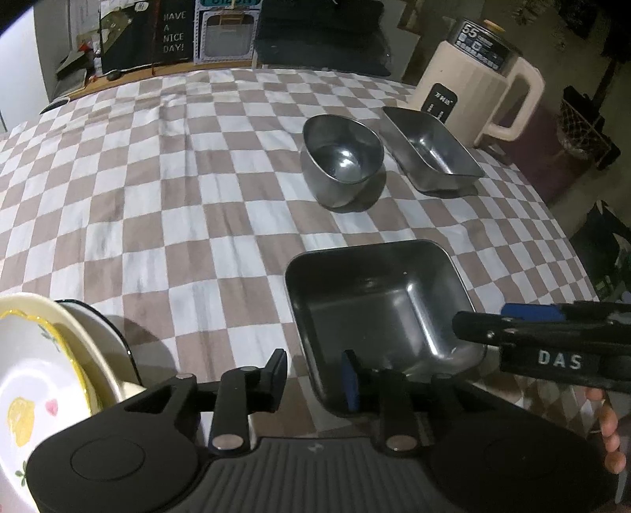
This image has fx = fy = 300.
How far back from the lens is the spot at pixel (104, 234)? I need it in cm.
I'd say 20.9 cm.
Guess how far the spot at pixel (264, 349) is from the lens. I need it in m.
Roughly 0.198 m.
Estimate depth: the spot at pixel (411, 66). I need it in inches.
Roughly 73.0 in from the viewpoint.
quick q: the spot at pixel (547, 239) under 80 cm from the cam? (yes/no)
yes
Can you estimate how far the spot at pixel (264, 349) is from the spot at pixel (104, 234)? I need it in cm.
They're about 17.6 cm apart.
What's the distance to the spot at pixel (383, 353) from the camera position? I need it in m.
It's roughly 0.209 m from the lens.
